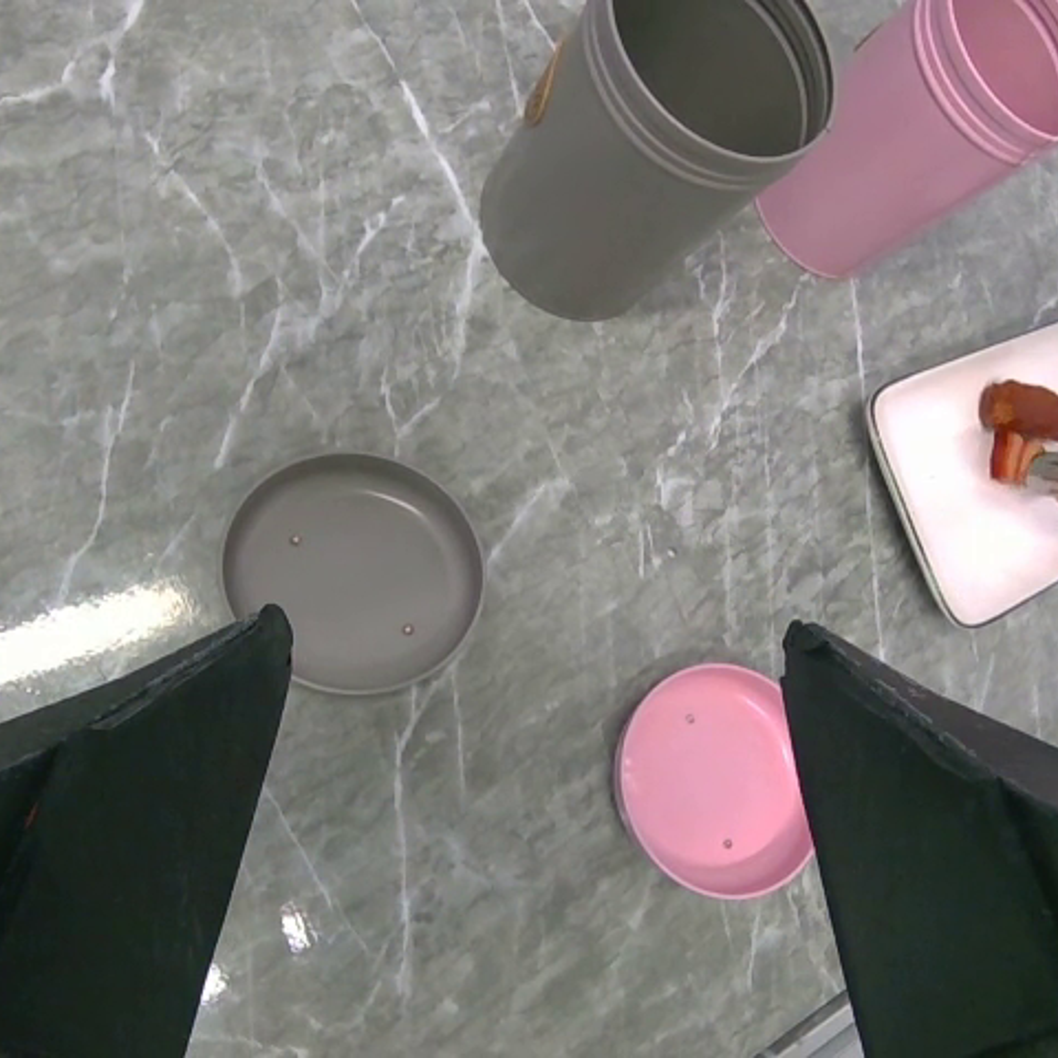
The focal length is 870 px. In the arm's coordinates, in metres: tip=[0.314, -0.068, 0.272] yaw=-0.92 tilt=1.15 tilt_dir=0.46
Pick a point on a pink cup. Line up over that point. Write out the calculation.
Pink cup: at (959, 89)
Where the gripper would land: (332, 692)
Error right in the picture ≈ 0.245 m
Error up in the picture ≈ 0.281 m
Picture right, in the arm's axes = (cos(yaw), sin(yaw)) = (cos(-0.92), sin(-0.92)) = (0.606, -0.796)
Picture up, in the arm's axes = (-sin(yaw), cos(yaw)) = (0.796, 0.606)
Move = error right × picture right + error up × picture up = 0.245 × (0.606, -0.796) + 0.281 × (0.796, 0.606) = (0.372, -0.025) m
Target = tip + move = (0.314, -0.068) + (0.372, -0.025) = (0.686, -0.093) m
Length of the move = √(0.372² + (-0.025)²) = 0.373 m
Already lined up (within 0.02 m)? 0.373 ≥ 0.02, so no
